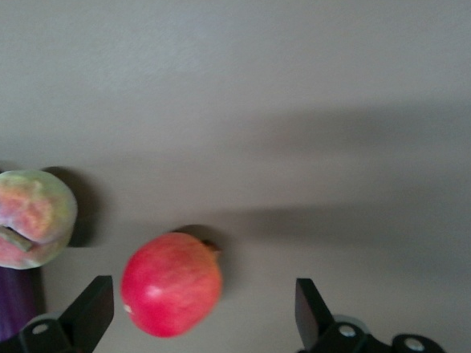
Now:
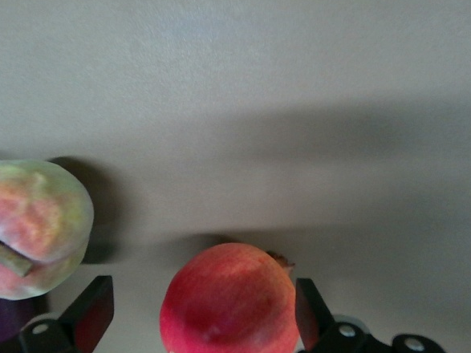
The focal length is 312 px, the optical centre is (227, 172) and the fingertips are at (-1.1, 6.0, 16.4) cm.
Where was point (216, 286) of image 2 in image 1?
[156, 261]
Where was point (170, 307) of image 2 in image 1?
[127, 275]
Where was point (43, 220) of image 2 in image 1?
[40, 213]
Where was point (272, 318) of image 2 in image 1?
[193, 283]
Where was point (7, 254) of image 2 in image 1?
[15, 237]
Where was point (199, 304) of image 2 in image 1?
[144, 273]
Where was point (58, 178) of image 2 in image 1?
[51, 184]
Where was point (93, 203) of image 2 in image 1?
[77, 201]
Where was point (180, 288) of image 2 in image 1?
[133, 263]
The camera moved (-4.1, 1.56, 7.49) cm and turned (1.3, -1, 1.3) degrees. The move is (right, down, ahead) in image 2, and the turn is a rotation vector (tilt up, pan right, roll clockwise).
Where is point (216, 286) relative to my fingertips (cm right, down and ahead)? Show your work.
Match in image 1: (156, 261)
Lens distortion: small
Corrected for the turn = (156, 261) rotated by (-1.3, 1, -1.3) degrees = (163, 270)
Disparity in x = 163 - 216 = -53 px
Pixels from centre = 163 - 227 = -64 px
Depth = (focal length × move right - pixels from centre × move ahead) / disparity = (312 × (-4.1) - (-64) × 7.49) / (-53) = (-1279.2 - (-479.36)) / (-53) = -799.84 / (-53) = 15.1 cm
Right of the camera = (x - centre x) × depth / focal length = (216 - 227) × 15.1 / 312 = -0.5 cm
Down from the camera = (y - centre y) × depth / focal length = (286 - 172) × 15.1 / 312 = 5.5 cm
From the fingertips = (right, down, depth) - fingertips = (-0.5, 5.5, 15.1) - (-1.1, 6.0, 16.4) = (0.6, -0.5, -1.3) cm
Between the fingers? yes
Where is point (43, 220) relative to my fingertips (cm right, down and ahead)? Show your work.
Match in image 1: (40, 213)
Lens distortion: small
Corrected for the turn = (40, 213) rotated by (-1.3, 1, -1.3) degrees = (48, 224)
Disparity in x = 48 - 43 = 5 px, too small to triangulate
Depth ≈ 16.9 cm
Right of the camera = (x - centre x) × depth / focal length = (43 - 227) × 16.9 / 312 = -10.0 cm
Down from the camera = (y - centre y) × depth / focal length = (220 - 172) × 16.9 / 312 = 2.6 cm
From the fingertips = (right, down, depth) - fingertips = (-10.0, 2.6, 16.9) - (-1.1, 6.0, 16.4) = (-8.9, -3.4, 0.5) cm
Between the fingers? no
